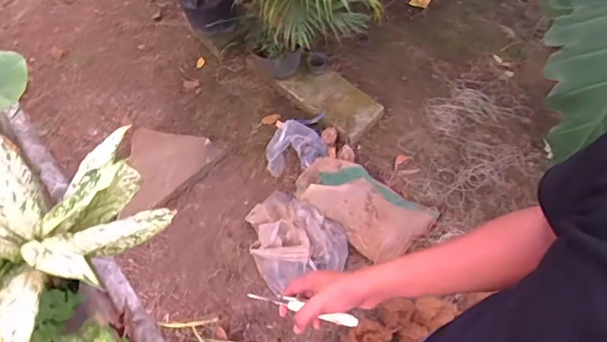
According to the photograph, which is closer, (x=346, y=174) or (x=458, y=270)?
(x=458, y=270)

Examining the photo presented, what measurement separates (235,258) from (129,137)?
2.252ft

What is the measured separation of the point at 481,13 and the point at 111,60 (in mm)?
1761

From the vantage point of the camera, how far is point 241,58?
1990 millimetres

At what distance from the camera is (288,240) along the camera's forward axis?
5.291ft

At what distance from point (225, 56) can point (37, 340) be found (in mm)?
1426

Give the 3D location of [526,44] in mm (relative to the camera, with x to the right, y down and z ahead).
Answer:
(990, -563, 2005)

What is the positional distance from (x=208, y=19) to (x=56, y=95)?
768 mm

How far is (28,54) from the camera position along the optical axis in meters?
2.09

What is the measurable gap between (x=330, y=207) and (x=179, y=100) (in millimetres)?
911

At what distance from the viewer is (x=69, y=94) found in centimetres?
205.8

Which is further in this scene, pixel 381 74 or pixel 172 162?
pixel 381 74

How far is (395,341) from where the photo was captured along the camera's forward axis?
4.720 feet

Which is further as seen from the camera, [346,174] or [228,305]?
[346,174]

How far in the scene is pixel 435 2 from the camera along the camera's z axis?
2.21m

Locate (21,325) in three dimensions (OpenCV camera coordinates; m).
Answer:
(-0.402, 0.220, 0.644)

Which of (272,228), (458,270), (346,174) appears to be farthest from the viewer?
(346,174)

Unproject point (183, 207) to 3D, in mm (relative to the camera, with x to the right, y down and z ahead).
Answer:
(-474, 147, 1791)

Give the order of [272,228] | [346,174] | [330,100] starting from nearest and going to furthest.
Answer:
[272,228] < [346,174] < [330,100]

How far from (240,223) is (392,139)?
69.6 centimetres

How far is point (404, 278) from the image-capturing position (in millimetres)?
587

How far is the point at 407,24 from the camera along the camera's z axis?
2.16 m

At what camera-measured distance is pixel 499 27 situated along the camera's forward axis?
6.802 ft
